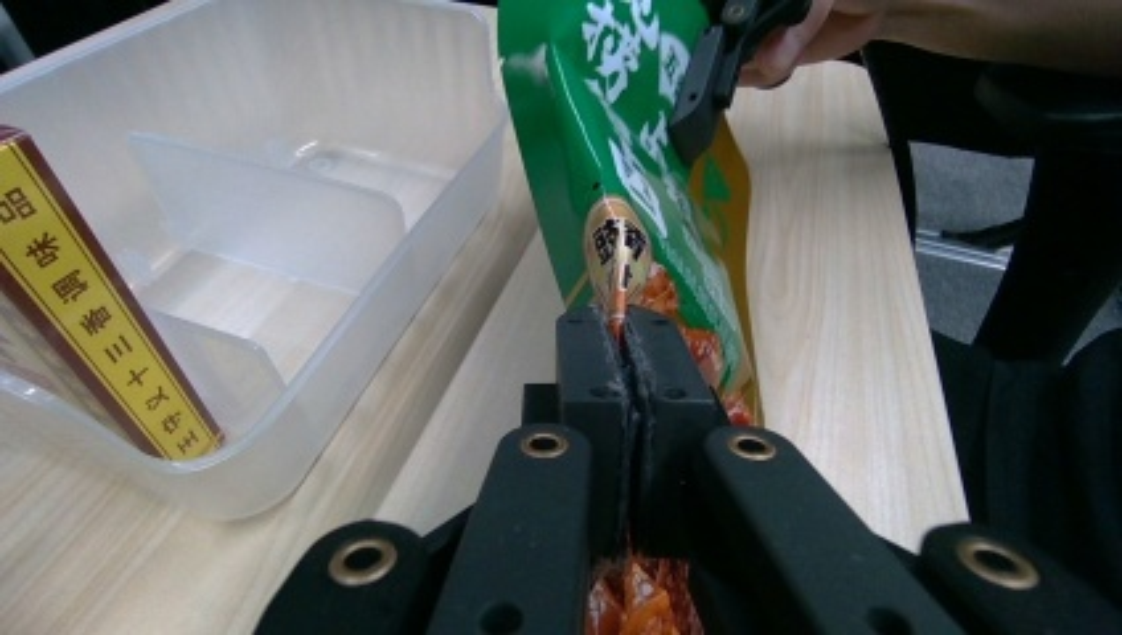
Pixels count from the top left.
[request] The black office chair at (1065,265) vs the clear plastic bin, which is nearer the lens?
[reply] clear plastic bin
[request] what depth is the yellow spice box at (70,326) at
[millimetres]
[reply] 142
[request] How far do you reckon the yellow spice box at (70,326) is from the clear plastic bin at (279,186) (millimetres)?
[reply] 101
